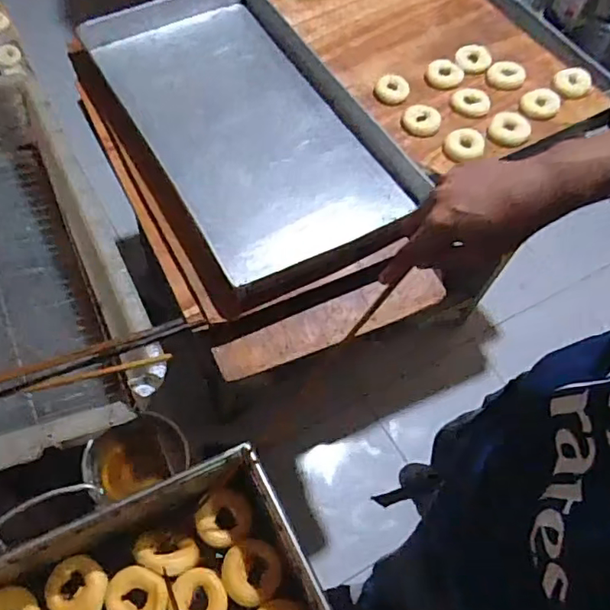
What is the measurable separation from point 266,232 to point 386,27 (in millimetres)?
556

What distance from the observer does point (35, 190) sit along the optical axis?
93.6cm

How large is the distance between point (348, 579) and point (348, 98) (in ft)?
3.554

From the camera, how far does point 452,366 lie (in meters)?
1.754

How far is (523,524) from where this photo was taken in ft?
1.793

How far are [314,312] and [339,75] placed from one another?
19.74 inches

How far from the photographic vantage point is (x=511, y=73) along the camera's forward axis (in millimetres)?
1147

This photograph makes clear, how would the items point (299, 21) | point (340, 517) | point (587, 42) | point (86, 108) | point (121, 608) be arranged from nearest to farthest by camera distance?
point (121, 608) → point (86, 108) → point (299, 21) → point (340, 517) → point (587, 42)

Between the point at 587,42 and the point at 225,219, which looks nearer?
the point at 225,219

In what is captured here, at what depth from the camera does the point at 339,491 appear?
1.487 m

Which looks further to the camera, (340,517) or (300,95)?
(340,517)

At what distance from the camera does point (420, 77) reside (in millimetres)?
1151

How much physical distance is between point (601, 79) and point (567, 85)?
2.28 inches

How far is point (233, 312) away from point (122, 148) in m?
0.381

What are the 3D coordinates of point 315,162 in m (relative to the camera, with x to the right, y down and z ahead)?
(0.014, -0.245, 1.017)

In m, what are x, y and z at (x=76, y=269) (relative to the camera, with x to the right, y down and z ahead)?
(-0.376, -0.057, 0.900)

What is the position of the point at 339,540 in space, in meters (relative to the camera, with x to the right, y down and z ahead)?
(0.085, 0.604, 1.397)

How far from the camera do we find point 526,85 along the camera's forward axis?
3.727 ft

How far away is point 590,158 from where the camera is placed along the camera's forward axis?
492 mm

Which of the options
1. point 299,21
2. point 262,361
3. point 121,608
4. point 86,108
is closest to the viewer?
point 121,608

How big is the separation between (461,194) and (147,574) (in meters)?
0.559

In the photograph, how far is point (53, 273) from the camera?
0.883 m

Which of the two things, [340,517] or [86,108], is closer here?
[86,108]
